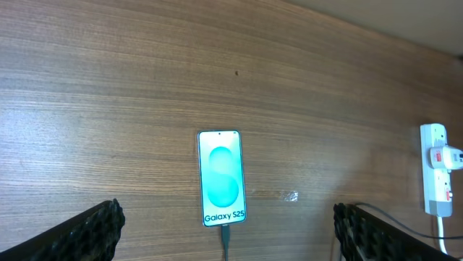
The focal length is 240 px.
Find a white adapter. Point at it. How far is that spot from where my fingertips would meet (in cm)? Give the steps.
Where the fingertips would meet: pixel (229, 214), depth ≈ 9.5 cm
White adapter: pixel (438, 153), depth ≈ 50.3 cm
Forward = object depth - fingertip depth = 50.3 - 9.5 = 40.8 cm
Right of the fingertips ≈ 44.8 cm
Down from the fingertips ≈ 1.4 cm
Straight-line distance = sqrt(forward^2 + right^2 + down^2) = sqrt(40.8^2 + 44.8^2 + 1.4^2) = 60.6 cm
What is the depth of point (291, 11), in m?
0.473
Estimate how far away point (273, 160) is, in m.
0.411
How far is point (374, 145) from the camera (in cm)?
49.6
